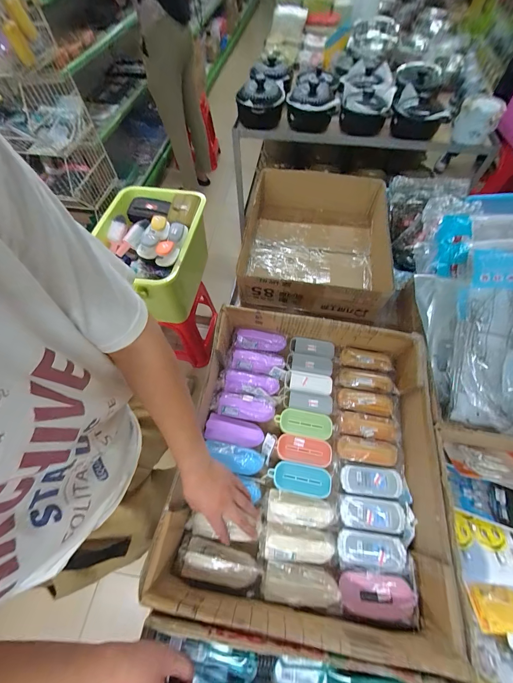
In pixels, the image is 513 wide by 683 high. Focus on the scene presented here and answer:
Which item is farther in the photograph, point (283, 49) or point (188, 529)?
point (283, 49)

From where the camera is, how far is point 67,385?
283 millimetres

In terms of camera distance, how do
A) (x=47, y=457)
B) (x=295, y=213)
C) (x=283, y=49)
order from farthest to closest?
1. (x=283, y=49)
2. (x=295, y=213)
3. (x=47, y=457)

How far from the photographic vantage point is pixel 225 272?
2.00m

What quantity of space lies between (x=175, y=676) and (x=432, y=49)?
2.17 m

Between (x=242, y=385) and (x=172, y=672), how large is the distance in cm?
46.8

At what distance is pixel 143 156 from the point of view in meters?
2.34

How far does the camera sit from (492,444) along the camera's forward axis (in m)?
0.57

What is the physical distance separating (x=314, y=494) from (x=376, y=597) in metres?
0.18

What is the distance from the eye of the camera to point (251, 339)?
2.397 ft

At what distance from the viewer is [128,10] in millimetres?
1650

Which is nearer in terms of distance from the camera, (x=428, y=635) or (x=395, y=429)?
(x=428, y=635)

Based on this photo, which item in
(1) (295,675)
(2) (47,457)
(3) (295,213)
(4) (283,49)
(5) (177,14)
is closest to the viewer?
(2) (47,457)

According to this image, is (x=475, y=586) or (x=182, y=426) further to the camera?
(x=475, y=586)

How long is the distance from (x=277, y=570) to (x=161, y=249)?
918 mm

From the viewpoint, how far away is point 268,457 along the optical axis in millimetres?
618

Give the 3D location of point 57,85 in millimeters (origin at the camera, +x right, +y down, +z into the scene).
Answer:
(-1041, -1345, 1424)

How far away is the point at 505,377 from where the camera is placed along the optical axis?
21.36 inches

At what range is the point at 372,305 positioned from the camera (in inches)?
28.95

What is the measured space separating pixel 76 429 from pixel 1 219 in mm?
199

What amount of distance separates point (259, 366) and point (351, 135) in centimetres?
120.3

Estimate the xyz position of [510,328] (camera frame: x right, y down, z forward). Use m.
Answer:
(0.514, -0.027, 0.549)

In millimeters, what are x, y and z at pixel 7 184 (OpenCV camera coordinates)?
(-174, -110, 189)
